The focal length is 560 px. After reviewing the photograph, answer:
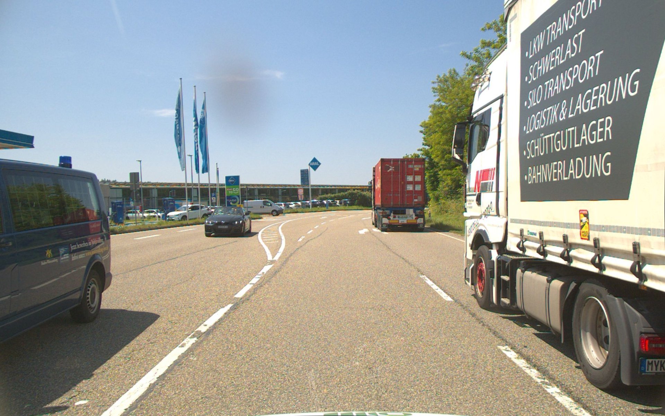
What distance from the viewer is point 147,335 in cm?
643

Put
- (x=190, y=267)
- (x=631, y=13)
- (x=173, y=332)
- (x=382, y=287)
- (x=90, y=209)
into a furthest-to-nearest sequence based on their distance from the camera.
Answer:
(x=190, y=267) → (x=382, y=287) → (x=90, y=209) → (x=173, y=332) → (x=631, y=13)

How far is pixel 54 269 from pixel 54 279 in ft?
0.34

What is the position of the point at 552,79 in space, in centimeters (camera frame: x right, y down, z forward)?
(215, -119, 561)

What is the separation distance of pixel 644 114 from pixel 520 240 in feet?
9.92

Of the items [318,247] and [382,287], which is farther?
[318,247]

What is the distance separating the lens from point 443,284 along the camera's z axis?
1099 centimetres

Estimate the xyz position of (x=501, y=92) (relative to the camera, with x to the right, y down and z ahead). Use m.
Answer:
(2.32, -1.52, 7.94)

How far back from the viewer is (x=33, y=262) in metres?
5.57

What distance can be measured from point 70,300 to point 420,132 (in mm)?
54234

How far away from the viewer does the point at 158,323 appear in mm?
7209

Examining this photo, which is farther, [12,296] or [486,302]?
[486,302]

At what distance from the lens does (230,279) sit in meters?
11.4

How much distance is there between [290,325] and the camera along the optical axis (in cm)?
714

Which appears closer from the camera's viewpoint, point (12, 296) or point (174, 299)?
point (12, 296)

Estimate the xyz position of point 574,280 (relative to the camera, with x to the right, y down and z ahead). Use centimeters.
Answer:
(239, 74, 566)

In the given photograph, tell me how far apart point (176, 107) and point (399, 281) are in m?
33.2

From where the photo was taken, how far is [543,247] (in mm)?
5906

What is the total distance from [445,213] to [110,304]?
1644 inches

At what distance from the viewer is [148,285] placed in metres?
10.5

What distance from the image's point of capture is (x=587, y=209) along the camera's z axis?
4845 millimetres

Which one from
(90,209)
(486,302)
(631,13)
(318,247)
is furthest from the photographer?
(318,247)

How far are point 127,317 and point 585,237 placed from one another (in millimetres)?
5755
